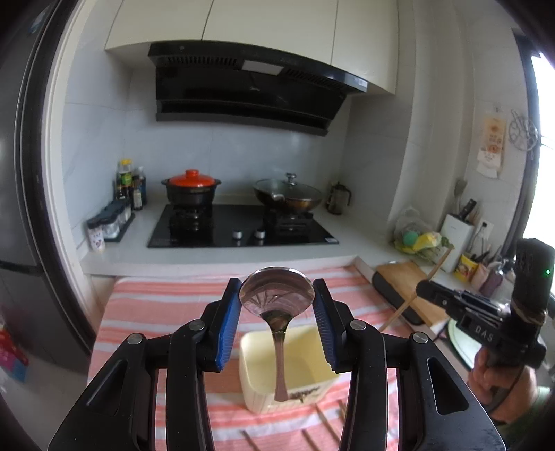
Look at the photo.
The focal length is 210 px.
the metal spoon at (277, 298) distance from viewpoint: 10.9 cm
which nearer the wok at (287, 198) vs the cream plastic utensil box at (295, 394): the cream plastic utensil box
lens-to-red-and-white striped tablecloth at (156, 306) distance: 49.4 cm
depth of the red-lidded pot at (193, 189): 75.2 cm
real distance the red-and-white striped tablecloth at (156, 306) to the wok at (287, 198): 59.2 cm
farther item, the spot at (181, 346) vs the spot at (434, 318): the spot at (434, 318)
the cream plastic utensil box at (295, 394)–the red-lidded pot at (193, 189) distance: 72.3 cm
